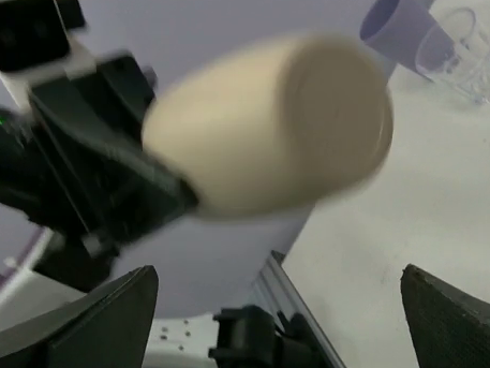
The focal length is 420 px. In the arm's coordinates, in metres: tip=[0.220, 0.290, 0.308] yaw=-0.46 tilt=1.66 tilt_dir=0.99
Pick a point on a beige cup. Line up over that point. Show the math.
Beige cup: pixel (280, 126)
Going straight down, the gripper lands: right of the image
Error right in the image ≈ 0.039 m (measured in the arm's xy plane; from this camera angle, the point appears left of the landing spot)
Error up in the image ≈ 0.017 m
Image right, in the arm's axes = (cos(yaw), sin(yaw)) = (cos(-0.46), sin(-0.46)) = (0.896, -0.444)
Image up, in the arm's axes = (-sin(yaw), cos(yaw)) = (0.444, 0.896)
Move = error right × image right + error up × image up = 0.039 × (0.896, -0.444) + 0.017 × (0.444, 0.896) = (0.042, -0.002) m
Target = tip + move = (0.220, 0.290) + (0.042, -0.002) = (0.262, 0.288) m
Distance to move = √(0.042² + (-0.002)²) = 0.042 m
Lined up before the move (within 0.02 m)? 0.042 ≥ 0.02, so no
